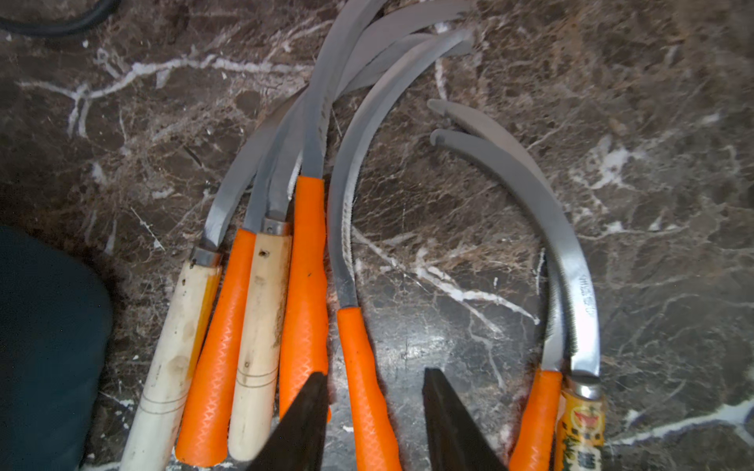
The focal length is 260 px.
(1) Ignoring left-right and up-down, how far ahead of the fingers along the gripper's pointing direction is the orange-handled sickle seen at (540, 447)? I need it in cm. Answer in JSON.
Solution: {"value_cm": 2.6}
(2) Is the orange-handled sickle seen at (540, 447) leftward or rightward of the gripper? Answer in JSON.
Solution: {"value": "right"}
